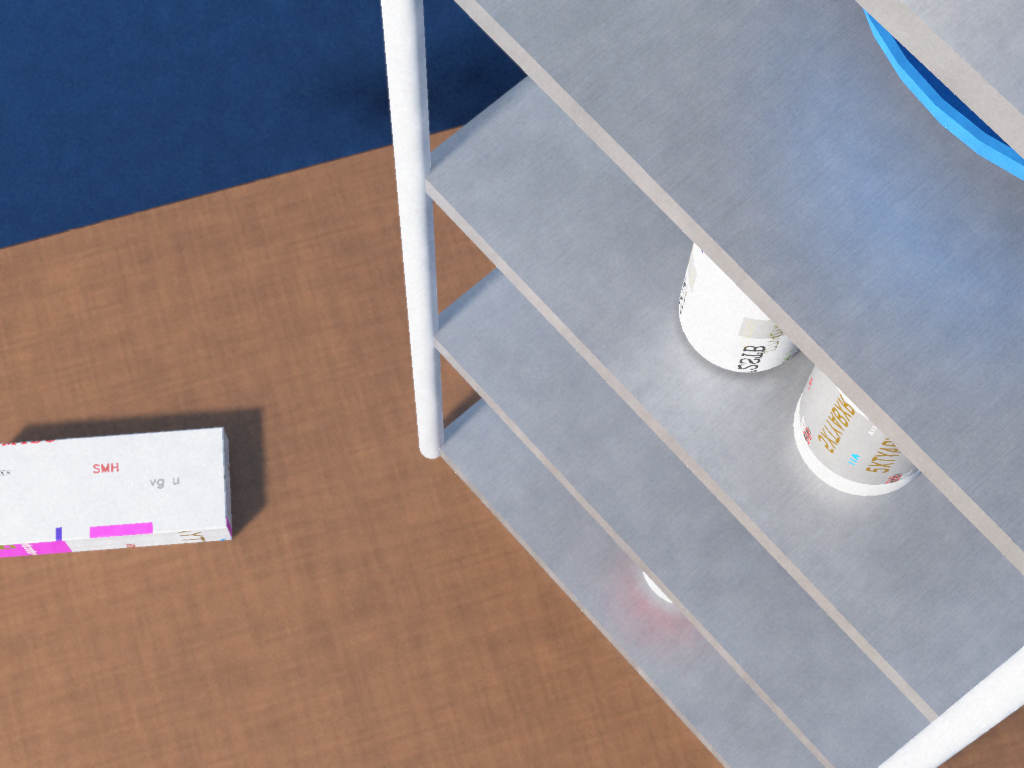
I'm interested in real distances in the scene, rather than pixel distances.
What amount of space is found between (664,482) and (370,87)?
2.762 feet

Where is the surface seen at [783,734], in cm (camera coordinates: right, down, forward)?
(15.1, 19.5, 112.0)

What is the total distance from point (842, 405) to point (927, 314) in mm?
107

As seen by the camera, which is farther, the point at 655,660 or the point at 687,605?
the point at 655,660

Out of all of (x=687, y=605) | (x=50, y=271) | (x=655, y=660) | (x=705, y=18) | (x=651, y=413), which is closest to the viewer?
(x=705, y=18)

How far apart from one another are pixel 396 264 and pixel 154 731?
1.029 feet

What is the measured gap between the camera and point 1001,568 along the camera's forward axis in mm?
777

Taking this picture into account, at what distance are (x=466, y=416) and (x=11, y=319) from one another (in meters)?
0.28

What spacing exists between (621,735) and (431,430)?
0.664 feet

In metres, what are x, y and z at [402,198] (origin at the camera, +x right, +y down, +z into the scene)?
(-0.046, -0.078, 0.848)

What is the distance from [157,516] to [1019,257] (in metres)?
0.64

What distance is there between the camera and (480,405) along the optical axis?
1.18 meters

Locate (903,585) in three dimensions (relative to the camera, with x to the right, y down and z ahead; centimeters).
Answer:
(15.1, 7.8, 77.4)

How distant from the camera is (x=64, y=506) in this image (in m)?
1.14

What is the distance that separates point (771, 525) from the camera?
78.1 cm

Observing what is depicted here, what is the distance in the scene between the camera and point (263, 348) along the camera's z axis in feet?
3.96

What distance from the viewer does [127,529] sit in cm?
113.9

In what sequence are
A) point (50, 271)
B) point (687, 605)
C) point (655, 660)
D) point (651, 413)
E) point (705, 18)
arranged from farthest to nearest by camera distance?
point (50, 271) → point (655, 660) → point (687, 605) → point (651, 413) → point (705, 18)

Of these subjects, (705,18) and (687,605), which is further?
(687,605)

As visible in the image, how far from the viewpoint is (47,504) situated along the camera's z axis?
3.751ft

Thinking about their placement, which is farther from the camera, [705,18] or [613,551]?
[613,551]

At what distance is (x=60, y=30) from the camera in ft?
4.95

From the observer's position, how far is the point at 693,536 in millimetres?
968
